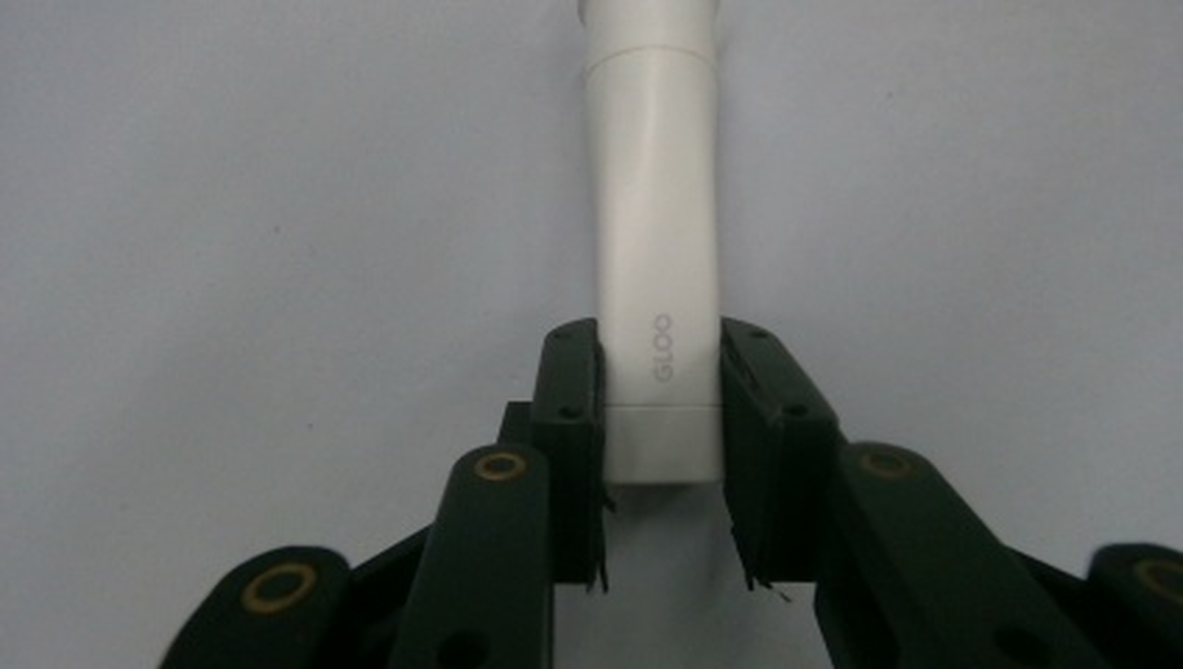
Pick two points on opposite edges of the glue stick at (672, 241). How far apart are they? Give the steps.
Actual size ≈ 1.7 cm
Edges: (598, 243), (715, 241)
Apparent size = √((715 − 598)² + (243 − 241)²) = 117 px
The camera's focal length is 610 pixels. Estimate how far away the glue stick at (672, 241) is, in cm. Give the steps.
Distance = focal length × actual size ÷ apparent size = 610 × 1.7 ÷ 117 = 8.9 cm
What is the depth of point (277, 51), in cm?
13.2
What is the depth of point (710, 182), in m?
0.087
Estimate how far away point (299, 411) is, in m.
0.117
